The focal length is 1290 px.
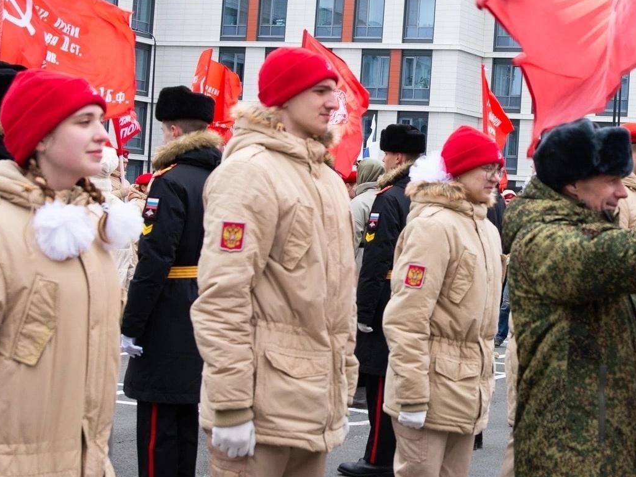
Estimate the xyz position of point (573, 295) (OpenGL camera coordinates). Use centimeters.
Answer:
(75, -17, -378)

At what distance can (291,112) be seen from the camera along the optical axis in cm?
500

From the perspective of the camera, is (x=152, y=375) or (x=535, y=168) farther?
(x=152, y=375)

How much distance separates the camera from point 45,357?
365cm

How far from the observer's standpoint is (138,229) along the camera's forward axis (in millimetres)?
3844

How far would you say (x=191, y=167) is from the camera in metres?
7.19

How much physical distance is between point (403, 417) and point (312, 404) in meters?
0.99

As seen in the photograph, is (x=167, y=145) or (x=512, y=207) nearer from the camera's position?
(x=512, y=207)

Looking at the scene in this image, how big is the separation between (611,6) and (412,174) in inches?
69.5

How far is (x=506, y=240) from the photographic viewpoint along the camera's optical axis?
4.32 m

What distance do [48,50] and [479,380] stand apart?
8.13 metres

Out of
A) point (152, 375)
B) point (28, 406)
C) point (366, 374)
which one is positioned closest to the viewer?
point (28, 406)

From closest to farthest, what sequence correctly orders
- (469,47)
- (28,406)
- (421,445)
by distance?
(28,406), (421,445), (469,47)

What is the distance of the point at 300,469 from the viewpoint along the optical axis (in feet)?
16.1

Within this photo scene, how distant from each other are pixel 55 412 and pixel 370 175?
810 cm

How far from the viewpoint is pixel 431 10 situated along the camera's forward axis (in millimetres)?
68222

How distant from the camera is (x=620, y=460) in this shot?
13.1 feet

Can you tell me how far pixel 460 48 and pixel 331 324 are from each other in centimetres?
6380

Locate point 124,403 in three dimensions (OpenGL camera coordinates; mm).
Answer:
(-1622, -1388, -11458)

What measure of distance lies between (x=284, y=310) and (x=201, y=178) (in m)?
2.48

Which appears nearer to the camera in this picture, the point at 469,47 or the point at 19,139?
the point at 19,139

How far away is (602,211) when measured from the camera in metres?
4.11

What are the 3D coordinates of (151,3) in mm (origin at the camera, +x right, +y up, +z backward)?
(-9236, 13171, -73033)
